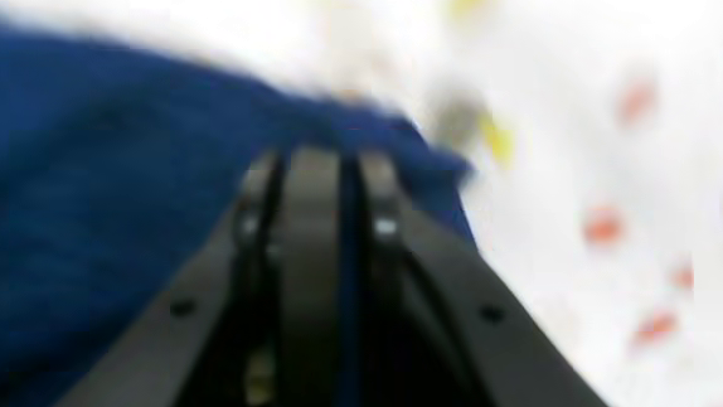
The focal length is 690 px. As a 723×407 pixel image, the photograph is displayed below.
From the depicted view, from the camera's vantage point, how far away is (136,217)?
0.394 ft

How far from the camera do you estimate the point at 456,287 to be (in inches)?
3.46

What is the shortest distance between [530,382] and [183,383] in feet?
0.119

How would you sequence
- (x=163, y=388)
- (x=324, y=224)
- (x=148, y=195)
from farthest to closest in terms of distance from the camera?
(x=148, y=195) > (x=324, y=224) > (x=163, y=388)

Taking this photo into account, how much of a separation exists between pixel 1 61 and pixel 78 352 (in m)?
0.052

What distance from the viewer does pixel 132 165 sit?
0.119 meters

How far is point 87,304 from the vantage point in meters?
0.120

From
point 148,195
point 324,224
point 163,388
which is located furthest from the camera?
point 148,195

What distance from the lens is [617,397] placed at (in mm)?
139

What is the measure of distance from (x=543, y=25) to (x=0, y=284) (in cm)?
10.9

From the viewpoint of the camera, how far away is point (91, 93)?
11.8cm

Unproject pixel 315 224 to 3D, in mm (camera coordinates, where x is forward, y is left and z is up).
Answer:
(90, 6, -3)

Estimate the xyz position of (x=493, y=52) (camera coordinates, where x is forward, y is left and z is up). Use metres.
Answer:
(0.132, -0.024, 0.028)

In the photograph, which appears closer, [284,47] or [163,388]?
[163,388]

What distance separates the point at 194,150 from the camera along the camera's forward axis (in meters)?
0.120

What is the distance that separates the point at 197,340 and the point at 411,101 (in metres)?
0.070

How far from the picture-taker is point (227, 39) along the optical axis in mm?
128

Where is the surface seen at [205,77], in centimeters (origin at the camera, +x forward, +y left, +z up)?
(12.4, 2.8, 2.2)

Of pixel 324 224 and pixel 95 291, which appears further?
pixel 95 291

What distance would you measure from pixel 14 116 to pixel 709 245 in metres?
0.131

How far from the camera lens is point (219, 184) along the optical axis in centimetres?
12.0

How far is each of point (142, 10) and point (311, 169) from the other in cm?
5.1
